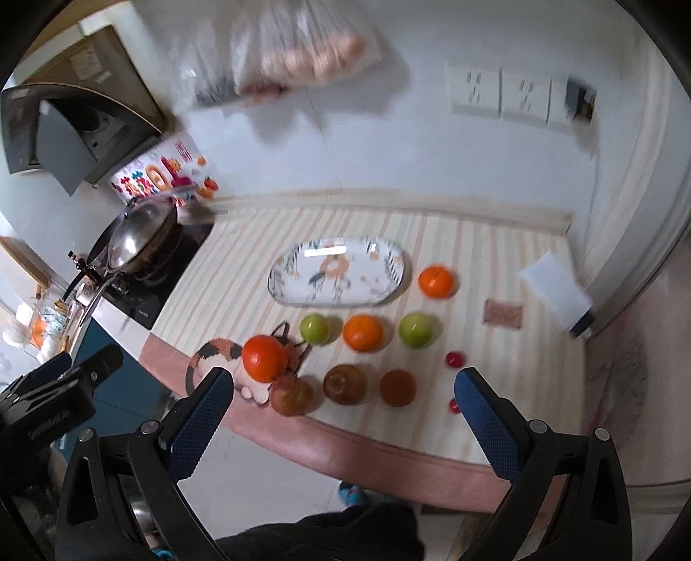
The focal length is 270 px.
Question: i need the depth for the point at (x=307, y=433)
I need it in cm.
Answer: ~38.2 centimetres.

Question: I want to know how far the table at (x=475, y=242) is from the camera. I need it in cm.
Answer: ~49.7 centimetres.

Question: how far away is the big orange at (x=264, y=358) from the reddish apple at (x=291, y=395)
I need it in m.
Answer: ~0.079 metres.

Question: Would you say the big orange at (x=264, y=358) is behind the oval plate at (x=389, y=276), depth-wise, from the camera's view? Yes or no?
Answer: No.

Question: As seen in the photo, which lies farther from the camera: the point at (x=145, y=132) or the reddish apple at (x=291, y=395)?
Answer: The point at (x=145, y=132).

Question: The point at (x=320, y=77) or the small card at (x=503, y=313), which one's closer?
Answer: The point at (x=320, y=77).

